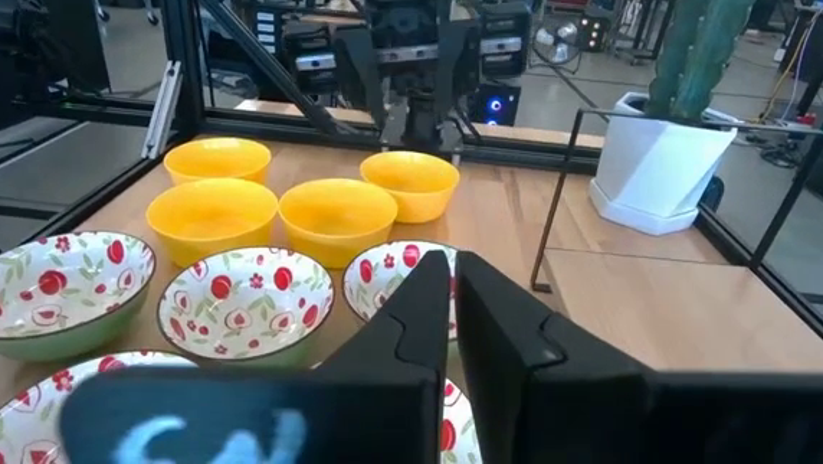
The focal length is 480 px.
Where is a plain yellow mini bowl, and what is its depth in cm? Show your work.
Location: (206, 159)
Opposite edges: (164, 160), (269, 160)
Size in the image = 269 − 164 = 105 px
Actual size ≈ 13.0 cm
Distance from the camera = focal length × actual size / size in the image = 480 × 13.0 / 105 = 59.4 cm
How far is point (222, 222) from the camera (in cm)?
54.6
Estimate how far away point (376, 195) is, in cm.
55.1
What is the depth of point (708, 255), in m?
0.563
